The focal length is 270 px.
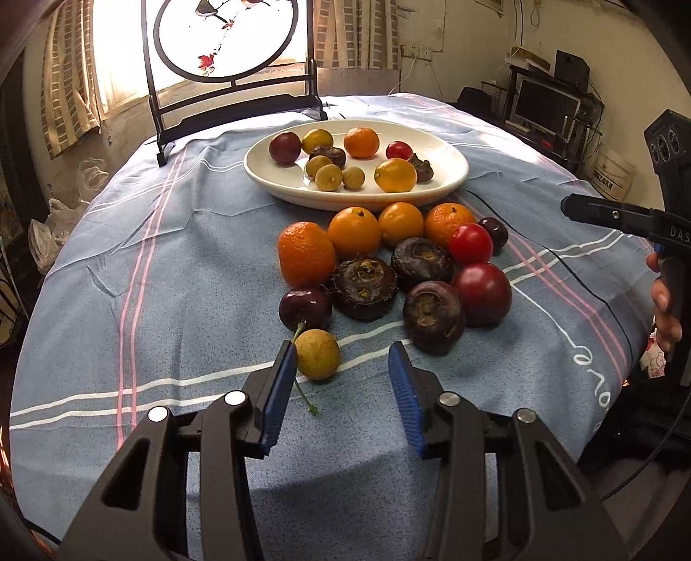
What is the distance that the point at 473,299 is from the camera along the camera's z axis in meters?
0.138

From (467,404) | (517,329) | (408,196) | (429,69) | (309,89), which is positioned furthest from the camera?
(429,69)

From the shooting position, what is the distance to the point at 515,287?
0.571 ft

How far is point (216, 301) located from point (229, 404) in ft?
0.370

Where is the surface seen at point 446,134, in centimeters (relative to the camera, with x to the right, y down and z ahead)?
(20.9, -29.8, 44.4)

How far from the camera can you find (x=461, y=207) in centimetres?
18.9

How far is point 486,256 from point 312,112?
0.569m

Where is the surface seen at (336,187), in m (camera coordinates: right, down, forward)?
(-0.006, -0.093, 0.247)

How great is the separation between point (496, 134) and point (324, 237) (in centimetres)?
56.8

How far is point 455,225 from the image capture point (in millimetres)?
179

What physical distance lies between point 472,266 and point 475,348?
0.049 m

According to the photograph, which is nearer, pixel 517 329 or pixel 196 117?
pixel 517 329

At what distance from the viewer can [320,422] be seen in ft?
0.379

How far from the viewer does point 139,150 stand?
0.449 metres

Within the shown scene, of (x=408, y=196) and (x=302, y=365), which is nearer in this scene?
(x=302, y=365)

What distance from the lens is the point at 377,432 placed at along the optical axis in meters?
0.107

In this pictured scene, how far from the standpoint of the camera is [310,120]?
1.657 feet
